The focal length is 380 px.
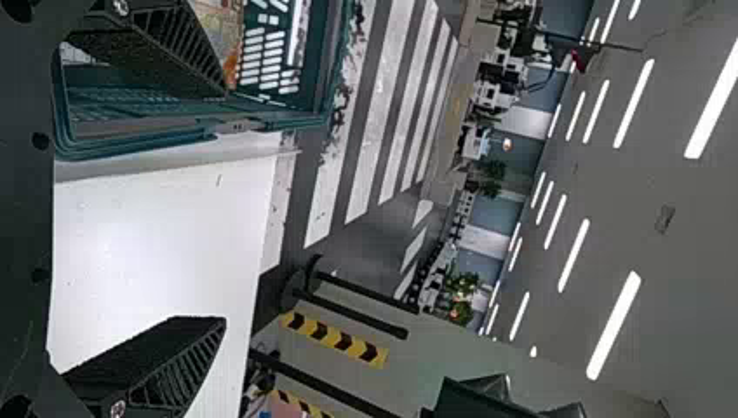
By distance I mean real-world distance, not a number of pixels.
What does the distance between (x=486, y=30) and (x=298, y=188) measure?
509.4cm

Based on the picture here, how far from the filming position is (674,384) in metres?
2.604

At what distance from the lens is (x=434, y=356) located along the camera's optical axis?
2699mm

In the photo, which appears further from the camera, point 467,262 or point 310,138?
point 467,262

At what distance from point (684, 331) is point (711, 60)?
106.55 inches

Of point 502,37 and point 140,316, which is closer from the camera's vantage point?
point 140,316

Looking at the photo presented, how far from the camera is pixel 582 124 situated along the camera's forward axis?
338.72 inches

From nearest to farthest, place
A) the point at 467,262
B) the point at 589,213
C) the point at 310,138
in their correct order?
the point at 310,138, the point at 589,213, the point at 467,262

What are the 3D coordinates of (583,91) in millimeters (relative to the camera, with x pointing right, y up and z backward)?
(5528, 2985, -9649)

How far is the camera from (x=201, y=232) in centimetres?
52.7

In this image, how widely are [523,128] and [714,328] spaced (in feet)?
42.418

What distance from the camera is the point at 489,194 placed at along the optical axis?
14873mm

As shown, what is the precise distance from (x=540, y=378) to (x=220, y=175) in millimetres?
2871

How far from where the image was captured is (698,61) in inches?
151.58

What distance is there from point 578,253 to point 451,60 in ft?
11.694

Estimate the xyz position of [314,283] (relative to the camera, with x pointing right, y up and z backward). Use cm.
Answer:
(-45.1, -62.2, -309.9)

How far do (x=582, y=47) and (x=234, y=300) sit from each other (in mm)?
6333

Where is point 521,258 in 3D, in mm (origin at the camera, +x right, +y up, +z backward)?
(4486, -1519, -11114)

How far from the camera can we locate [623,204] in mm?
4601

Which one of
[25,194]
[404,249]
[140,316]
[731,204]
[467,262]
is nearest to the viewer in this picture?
[25,194]

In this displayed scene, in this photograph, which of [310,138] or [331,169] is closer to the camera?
[310,138]

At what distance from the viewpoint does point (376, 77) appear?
3031mm

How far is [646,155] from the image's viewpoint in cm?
437.7
